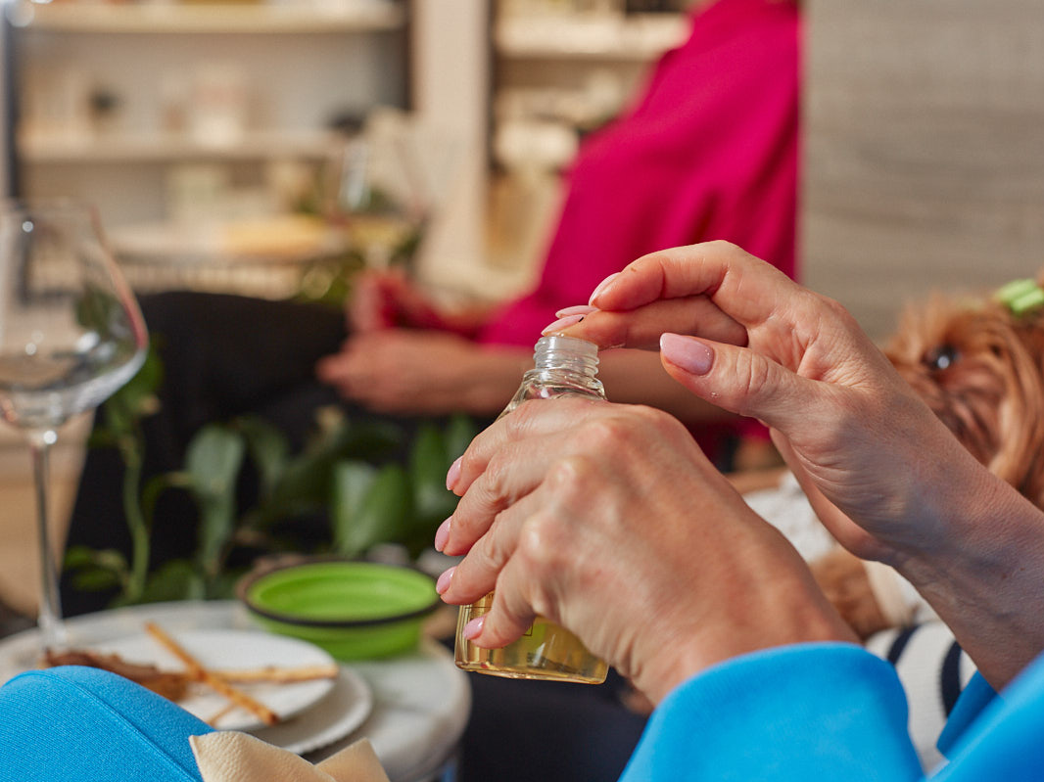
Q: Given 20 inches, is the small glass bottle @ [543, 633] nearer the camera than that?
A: No.
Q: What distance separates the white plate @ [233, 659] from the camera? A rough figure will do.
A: Looks like 39 inches.
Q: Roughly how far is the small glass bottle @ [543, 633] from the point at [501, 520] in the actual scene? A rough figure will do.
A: They're about 3 inches apart.
